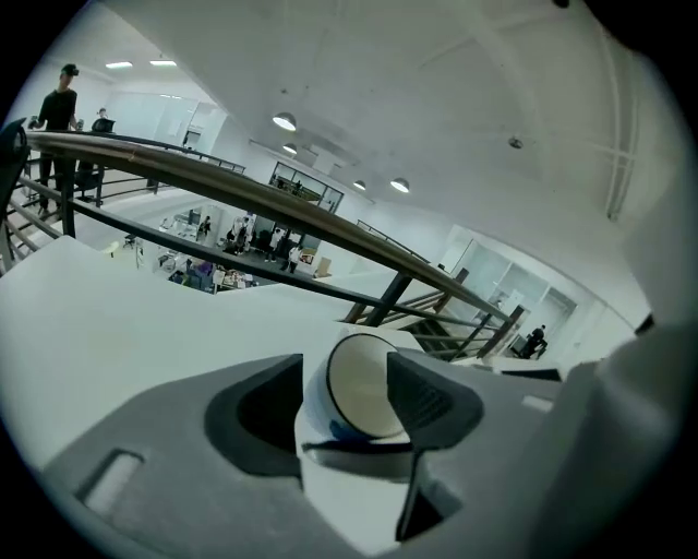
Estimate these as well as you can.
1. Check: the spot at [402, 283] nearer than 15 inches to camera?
No.
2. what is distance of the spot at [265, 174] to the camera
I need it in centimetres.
About 524.4 centimetres.
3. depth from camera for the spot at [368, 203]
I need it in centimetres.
About 616.9 centimetres.
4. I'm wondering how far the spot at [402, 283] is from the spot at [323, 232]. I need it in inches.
About 15.2 inches.
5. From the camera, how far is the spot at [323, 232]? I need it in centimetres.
About 44.9 centimetres.
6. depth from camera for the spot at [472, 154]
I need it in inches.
About 93.6 inches.
